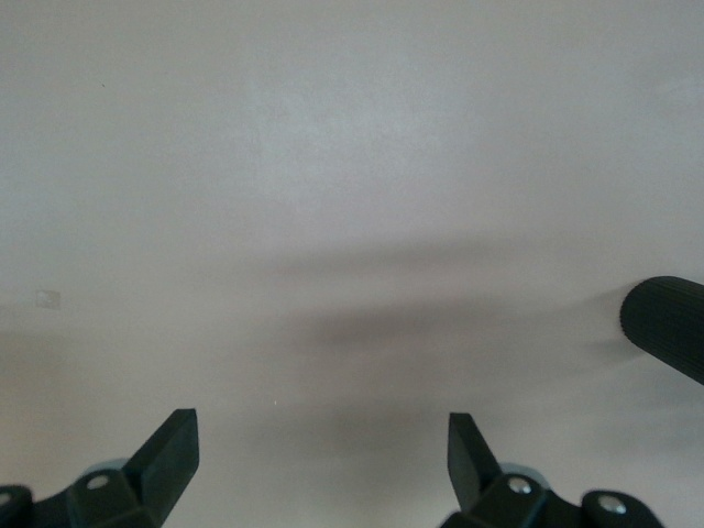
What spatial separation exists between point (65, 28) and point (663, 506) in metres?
0.932

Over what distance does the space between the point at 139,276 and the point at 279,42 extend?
316 millimetres

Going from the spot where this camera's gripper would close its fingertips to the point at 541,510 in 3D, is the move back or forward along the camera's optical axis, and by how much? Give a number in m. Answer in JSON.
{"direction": "back", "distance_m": 0.067}

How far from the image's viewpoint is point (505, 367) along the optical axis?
52.6cm

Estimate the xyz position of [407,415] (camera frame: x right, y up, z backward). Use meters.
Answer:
(0.067, -0.189, -0.538)

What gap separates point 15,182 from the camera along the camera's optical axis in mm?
490

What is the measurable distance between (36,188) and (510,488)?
1.910 ft

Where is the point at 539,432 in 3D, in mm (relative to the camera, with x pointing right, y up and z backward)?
(237, -214, -541)

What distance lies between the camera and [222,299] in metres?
0.513

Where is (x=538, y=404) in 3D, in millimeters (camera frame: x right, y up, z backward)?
(232, -175, -535)

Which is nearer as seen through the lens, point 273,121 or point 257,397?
point 273,121

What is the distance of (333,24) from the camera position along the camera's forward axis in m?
0.459

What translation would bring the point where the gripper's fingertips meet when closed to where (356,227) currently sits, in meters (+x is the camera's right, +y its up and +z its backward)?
(0.013, 0.105, -0.333)

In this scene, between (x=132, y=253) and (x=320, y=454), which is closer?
(x=132, y=253)

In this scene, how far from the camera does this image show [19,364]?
1.740ft

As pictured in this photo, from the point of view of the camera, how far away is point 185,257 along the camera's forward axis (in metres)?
0.505

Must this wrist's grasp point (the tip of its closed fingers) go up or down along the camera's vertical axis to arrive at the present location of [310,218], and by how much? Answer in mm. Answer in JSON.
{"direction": "up", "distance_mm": 115}

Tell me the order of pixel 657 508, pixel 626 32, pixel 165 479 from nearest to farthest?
pixel 165 479, pixel 626 32, pixel 657 508

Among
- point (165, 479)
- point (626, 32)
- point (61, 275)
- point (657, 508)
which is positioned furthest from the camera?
point (657, 508)

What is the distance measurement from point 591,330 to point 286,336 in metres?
0.373

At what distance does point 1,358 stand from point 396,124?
0.563 metres

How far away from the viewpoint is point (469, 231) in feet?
1.630

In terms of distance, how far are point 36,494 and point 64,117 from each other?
489mm

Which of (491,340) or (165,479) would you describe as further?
(491,340)

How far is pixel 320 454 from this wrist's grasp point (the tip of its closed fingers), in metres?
0.429

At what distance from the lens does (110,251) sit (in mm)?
504

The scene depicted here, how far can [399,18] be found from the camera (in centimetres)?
45.7
